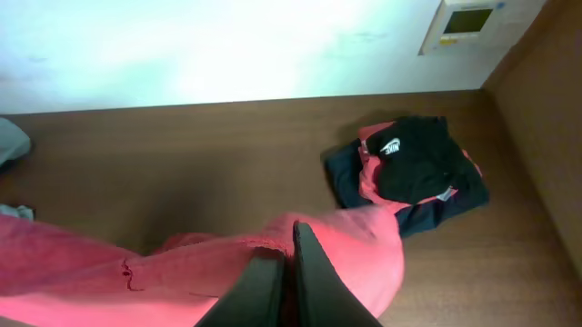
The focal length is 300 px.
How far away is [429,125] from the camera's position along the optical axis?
591 mm

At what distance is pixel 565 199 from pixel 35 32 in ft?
3.70

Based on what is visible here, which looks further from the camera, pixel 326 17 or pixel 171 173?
pixel 171 173

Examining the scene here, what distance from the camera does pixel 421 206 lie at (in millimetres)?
575

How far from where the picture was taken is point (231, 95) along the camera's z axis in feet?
2.56

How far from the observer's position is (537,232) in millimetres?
604

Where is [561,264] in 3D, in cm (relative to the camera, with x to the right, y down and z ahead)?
(53.3, 20.0, 57.2)

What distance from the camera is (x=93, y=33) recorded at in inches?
23.79

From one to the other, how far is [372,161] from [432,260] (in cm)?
23.0

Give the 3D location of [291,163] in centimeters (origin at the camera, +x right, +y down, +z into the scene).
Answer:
(0.7, 0.2, 70.1)

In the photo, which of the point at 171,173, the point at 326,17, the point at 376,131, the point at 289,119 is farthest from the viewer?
the point at 289,119

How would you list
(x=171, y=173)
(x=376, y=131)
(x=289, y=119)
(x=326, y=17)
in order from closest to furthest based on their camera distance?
(x=326, y=17) → (x=376, y=131) → (x=171, y=173) → (x=289, y=119)

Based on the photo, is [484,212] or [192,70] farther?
[192,70]

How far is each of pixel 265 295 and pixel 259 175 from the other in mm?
628

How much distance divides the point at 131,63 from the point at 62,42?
133mm

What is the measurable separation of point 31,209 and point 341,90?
2.578ft

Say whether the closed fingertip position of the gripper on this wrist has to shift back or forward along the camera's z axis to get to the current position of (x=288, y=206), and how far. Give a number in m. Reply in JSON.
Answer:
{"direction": "forward", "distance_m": 0.551}

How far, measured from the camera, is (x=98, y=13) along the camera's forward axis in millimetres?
568

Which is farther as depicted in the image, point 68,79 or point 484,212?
point 68,79

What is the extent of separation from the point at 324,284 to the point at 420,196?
53.5 centimetres

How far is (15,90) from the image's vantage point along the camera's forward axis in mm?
733

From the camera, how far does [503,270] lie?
0.57m

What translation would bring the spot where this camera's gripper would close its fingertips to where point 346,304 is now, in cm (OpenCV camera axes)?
(1.2, -0.7, -3.7)

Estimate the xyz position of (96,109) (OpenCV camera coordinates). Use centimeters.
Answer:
(-52.3, -14.5, 80.0)

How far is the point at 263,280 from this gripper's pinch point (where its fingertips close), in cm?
3.0

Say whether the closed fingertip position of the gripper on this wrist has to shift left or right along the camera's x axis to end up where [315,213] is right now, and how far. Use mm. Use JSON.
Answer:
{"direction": "right", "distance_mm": 58}

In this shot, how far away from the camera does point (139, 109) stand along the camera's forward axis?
0.80 meters
